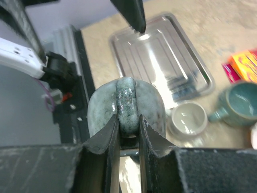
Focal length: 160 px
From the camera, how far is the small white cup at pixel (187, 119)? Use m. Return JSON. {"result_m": 0.440}
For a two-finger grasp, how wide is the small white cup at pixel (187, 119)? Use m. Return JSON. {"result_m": 0.094}
